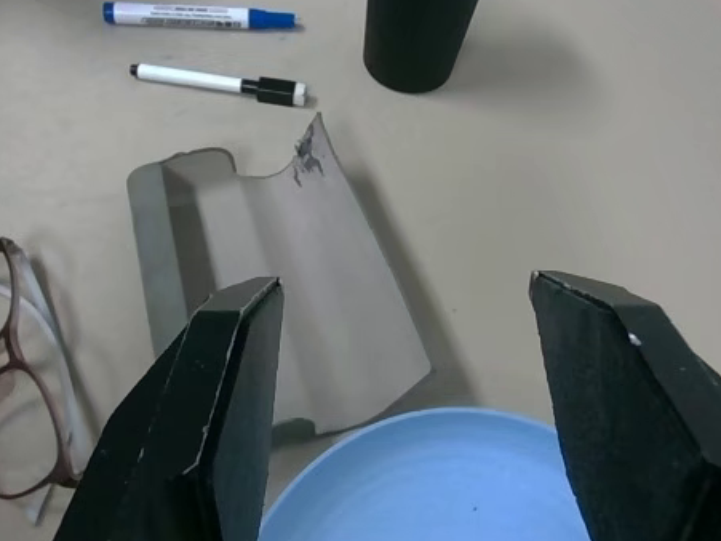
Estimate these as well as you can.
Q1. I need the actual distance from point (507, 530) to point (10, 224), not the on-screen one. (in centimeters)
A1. 27.1 cm

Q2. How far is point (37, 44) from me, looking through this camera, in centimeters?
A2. 38.1 cm

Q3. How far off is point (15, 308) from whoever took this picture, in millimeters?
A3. 283 mm

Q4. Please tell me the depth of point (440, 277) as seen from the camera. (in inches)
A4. 12.6 in

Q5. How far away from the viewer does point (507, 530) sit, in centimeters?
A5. 26.4 cm

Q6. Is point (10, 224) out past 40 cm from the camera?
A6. no

